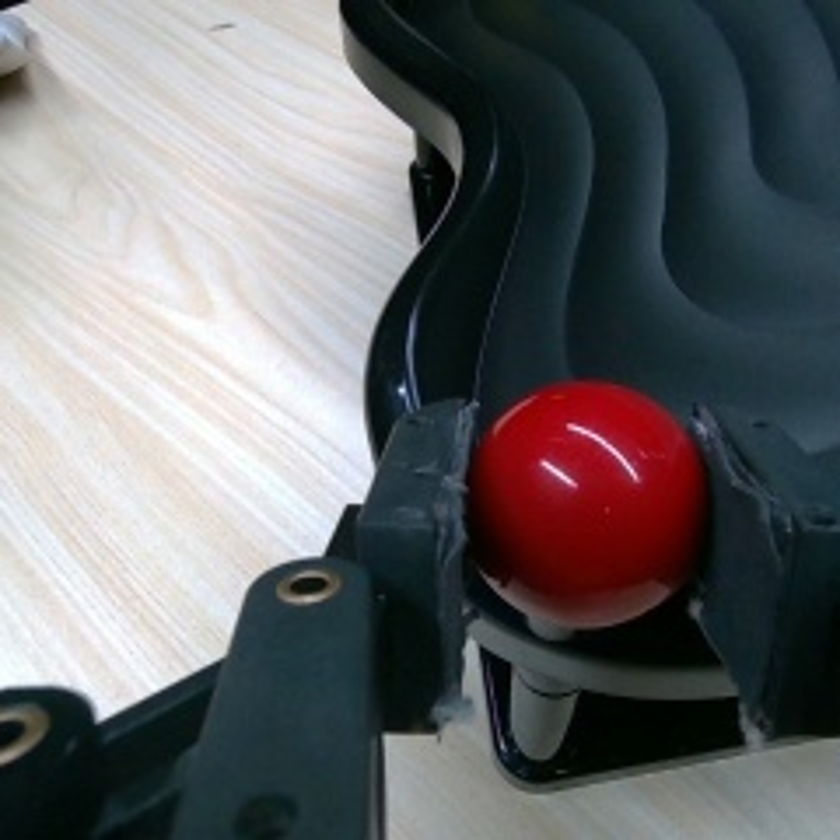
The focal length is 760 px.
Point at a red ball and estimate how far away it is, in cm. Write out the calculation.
Location: (589, 470)
Edges: (588, 383), (588, 628)
Span in the image = 628 − 383 = 245 px
True span ≈ 3.0 cm
Depth = focal length × true span ÷ span in the image = 760 × 3.0 ÷ 245 = 9.3 cm
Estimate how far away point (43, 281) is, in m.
0.312
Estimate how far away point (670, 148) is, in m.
0.175
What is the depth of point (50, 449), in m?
0.264
